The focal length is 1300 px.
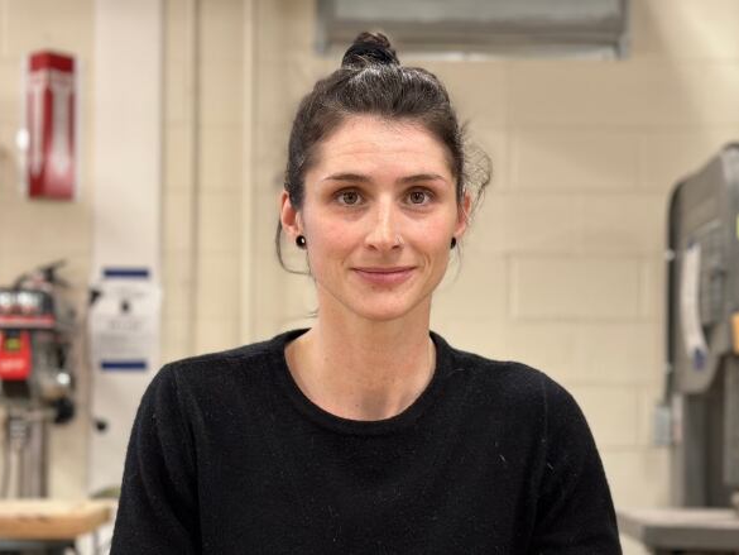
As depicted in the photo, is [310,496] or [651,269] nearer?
[310,496]

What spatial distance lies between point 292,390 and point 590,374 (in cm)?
277

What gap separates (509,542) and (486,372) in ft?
0.62

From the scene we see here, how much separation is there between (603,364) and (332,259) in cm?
283

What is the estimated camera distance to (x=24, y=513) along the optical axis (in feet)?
10.2

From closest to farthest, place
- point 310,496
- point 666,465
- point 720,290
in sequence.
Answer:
1. point 310,496
2. point 720,290
3. point 666,465

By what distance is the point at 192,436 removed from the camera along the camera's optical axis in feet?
4.53

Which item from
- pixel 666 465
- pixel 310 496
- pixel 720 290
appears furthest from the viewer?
pixel 666 465

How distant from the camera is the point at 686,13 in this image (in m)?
4.08

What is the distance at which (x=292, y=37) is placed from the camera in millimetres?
4137

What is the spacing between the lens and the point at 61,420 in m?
4.01

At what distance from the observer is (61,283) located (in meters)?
4.04

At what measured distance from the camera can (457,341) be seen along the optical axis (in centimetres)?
409

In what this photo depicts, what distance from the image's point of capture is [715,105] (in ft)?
13.3

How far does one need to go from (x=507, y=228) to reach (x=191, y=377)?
108 inches

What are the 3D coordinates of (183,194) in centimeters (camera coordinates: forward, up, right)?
(412, 26, -59)

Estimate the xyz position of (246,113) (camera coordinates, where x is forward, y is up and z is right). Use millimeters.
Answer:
(4040, 508, -379)

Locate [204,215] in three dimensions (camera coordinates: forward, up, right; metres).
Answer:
(4.13, 0.20, -0.52)

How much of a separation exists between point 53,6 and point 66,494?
1.53 meters

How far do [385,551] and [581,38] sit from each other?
116 inches

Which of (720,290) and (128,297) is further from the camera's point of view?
(128,297)

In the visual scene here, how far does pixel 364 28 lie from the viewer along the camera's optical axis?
402 centimetres

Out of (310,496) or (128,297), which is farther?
(128,297)
